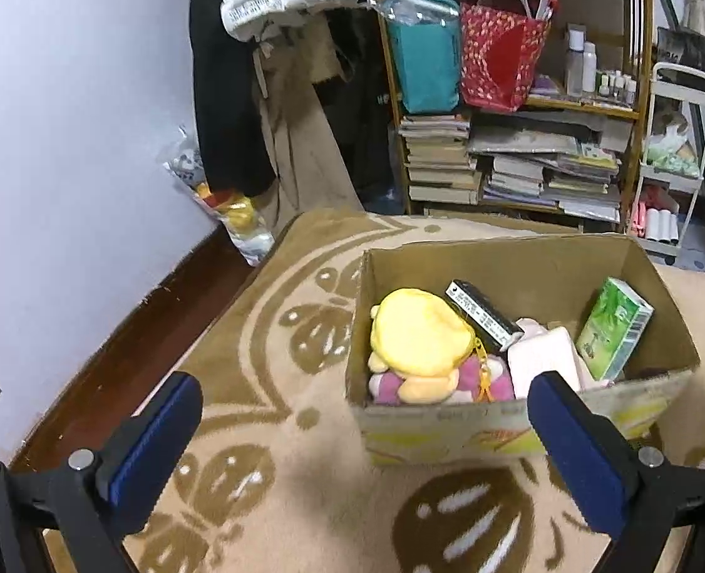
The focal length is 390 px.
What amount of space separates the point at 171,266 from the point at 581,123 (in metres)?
1.31

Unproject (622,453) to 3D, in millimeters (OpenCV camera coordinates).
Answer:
(59, 38, 64)

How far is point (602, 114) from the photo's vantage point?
2.627 feet

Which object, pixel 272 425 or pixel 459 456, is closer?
pixel 459 456

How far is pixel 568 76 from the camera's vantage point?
79.1 cm

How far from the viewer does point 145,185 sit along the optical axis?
1.00 m

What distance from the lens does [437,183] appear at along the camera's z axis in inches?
43.21

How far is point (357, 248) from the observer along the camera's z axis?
1.755 feet

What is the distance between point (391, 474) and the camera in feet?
0.95

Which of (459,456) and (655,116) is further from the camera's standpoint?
(655,116)

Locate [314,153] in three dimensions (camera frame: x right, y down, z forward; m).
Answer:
(-0.110, -0.377, 1.055)

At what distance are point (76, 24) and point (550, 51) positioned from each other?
1308mm

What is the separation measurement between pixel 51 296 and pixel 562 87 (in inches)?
59.64

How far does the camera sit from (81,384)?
3.028 ft

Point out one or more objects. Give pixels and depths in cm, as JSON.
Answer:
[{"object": "green tissue pack", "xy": [615, 328], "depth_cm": 26.2}, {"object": "patterned rug", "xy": [308, 513], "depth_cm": 27.6}, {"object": "cardboard box", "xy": [515, 428], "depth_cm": 22.6}, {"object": "black packet", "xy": [481, 315], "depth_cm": 28.0}, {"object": "yellow plush toy", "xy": [421, 340], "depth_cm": 26.4}, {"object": "wooden bookshelf", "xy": [590, 106], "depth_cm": 75.5}]

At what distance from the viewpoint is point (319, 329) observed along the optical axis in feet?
1.43

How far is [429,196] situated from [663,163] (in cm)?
69.7

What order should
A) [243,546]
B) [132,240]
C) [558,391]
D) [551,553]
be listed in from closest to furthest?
[558,391], [551,553], [243,546], [132,240]
